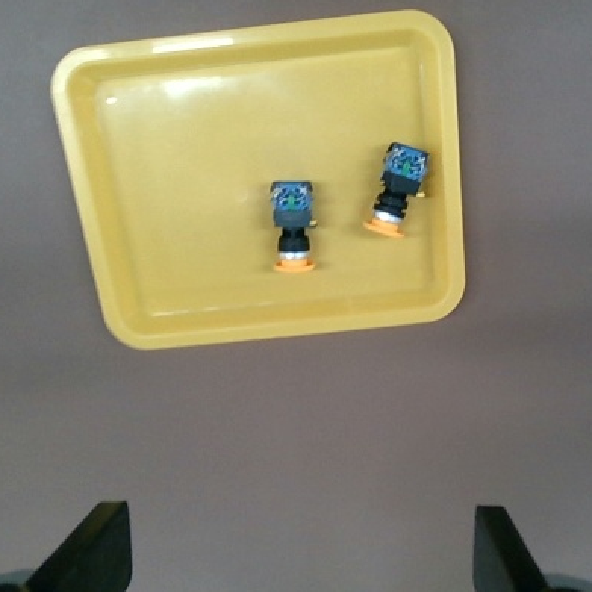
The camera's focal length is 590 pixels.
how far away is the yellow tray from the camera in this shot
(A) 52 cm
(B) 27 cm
A
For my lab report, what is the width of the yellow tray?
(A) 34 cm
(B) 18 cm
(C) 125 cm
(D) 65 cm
A
